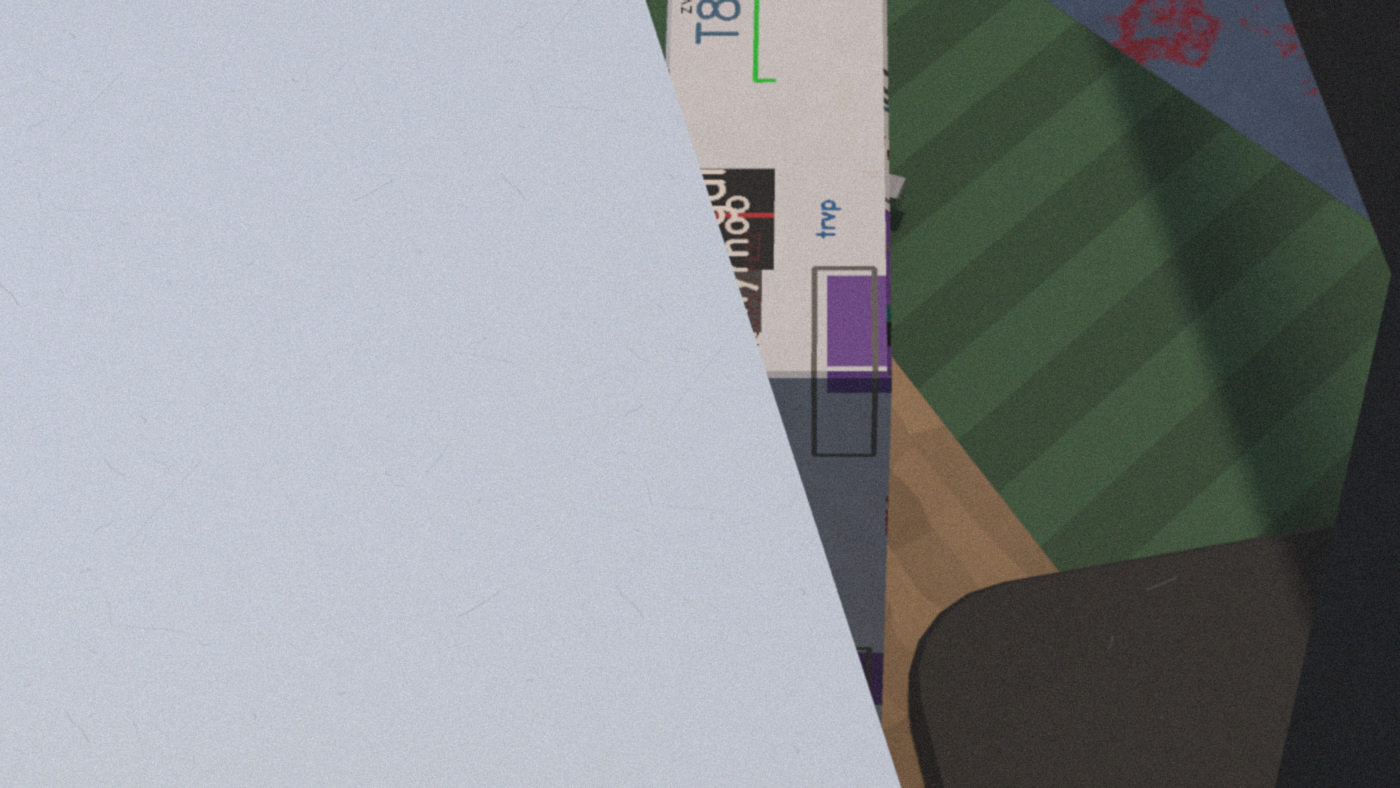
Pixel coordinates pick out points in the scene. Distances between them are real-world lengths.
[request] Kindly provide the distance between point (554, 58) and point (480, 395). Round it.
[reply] 5 cm
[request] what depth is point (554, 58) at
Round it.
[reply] 37 cm
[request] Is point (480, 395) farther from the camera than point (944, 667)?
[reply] nope
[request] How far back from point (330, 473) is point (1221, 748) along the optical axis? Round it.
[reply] 33 cm
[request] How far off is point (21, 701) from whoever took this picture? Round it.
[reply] 32 cm
